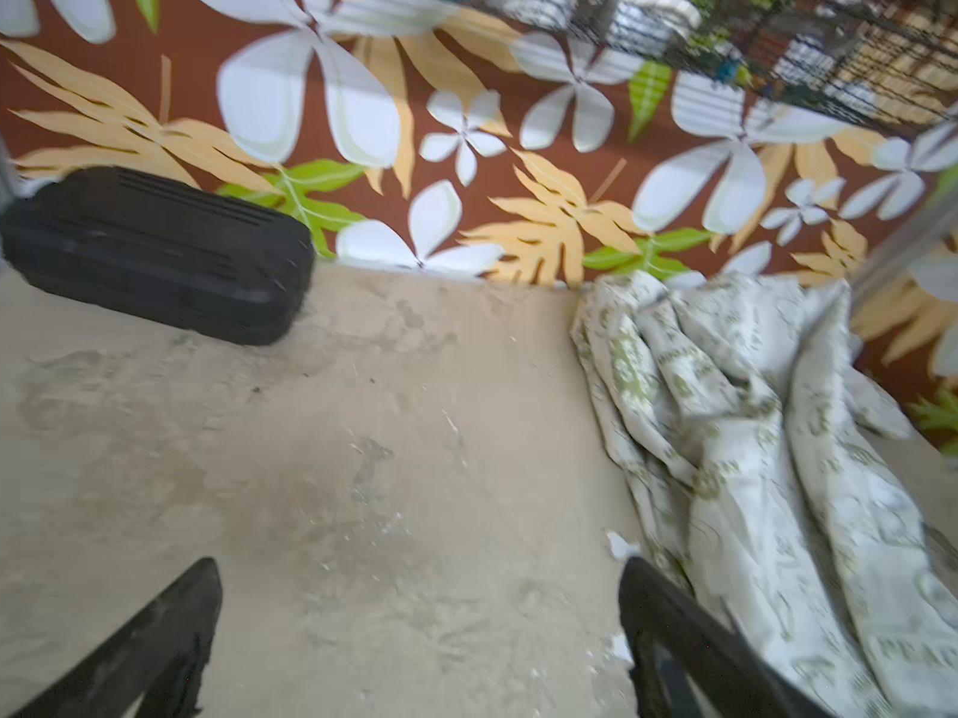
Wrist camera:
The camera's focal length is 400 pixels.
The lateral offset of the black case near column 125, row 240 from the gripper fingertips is 0.254 m to the left.
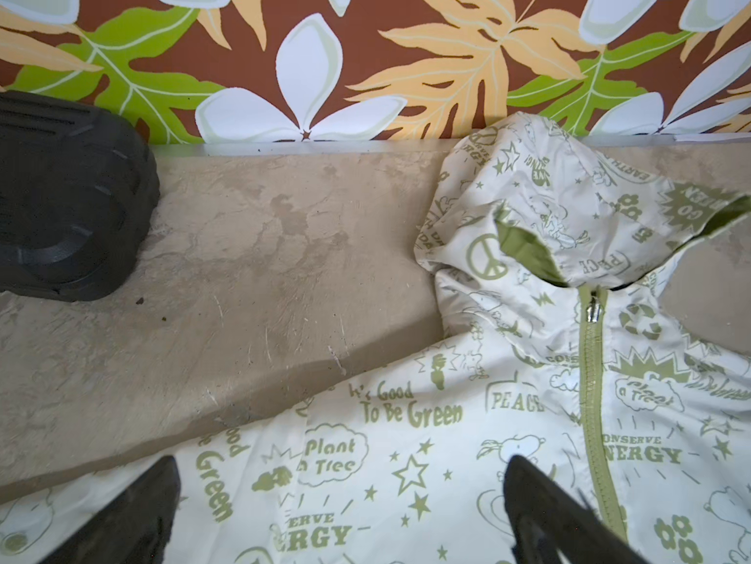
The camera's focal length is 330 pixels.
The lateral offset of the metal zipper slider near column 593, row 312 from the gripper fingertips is 0.214 m to the right.
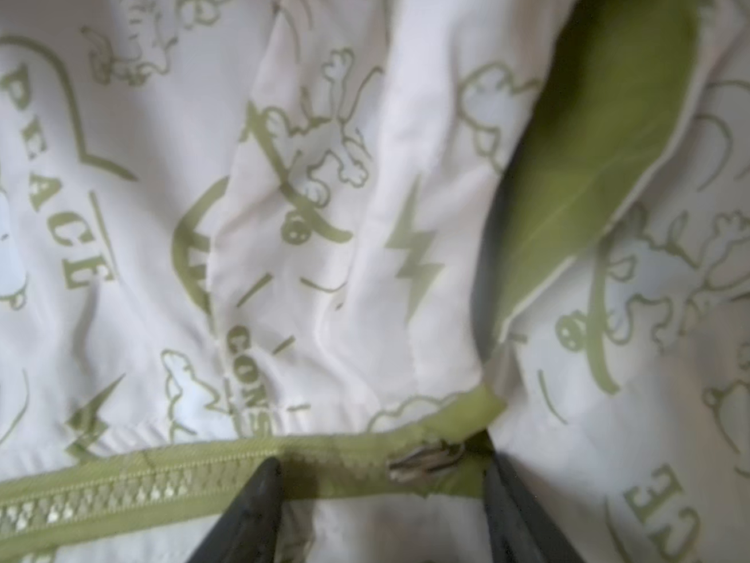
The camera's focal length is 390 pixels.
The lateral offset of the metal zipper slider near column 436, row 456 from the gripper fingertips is 0.013 m to the right.
